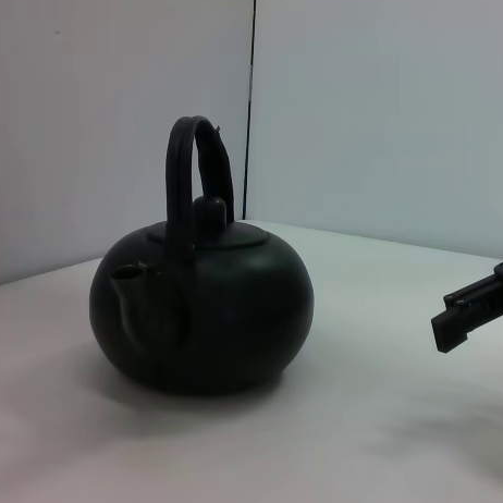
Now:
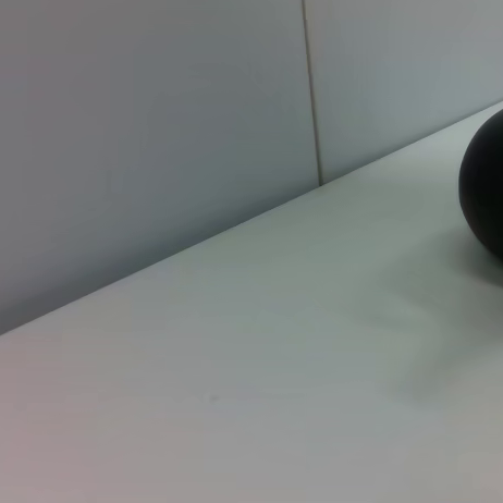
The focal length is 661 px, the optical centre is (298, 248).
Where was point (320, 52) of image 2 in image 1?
out of view
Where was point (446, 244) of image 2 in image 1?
[83, 356]
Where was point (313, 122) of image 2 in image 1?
out of view
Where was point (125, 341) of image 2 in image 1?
out of view
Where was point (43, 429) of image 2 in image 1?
out of view
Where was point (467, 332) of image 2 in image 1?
[55, 445]
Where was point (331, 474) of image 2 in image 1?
out of view
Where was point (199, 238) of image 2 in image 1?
out of view
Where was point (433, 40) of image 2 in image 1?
[133, 164]
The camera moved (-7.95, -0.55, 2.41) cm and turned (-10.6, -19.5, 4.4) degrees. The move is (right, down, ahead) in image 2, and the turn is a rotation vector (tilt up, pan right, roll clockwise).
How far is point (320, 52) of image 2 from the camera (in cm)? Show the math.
In image 1: out of view, so can't triangulate
Depth by eye: about 54.4 cm
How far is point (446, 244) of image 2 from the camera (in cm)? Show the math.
In image 1: (83, 356)
Lens distortion: small
With the camera's turn undone = (83, 356) rotated by (10.6, 19.5, -4.4) degrees = (320, 236)
Shift in x = 320 - 446 = -126 px
Pixels from centre = 320 - 298 = 22 px
Depth = (focal length * move right - pixels from centre * move ahead) / shift = (661 * (-7.95) - 22 * 2.41) / (-126) = (-5254.95 - 53.02) / (-126) = -5307.97 / (-126) = 42.1 cm
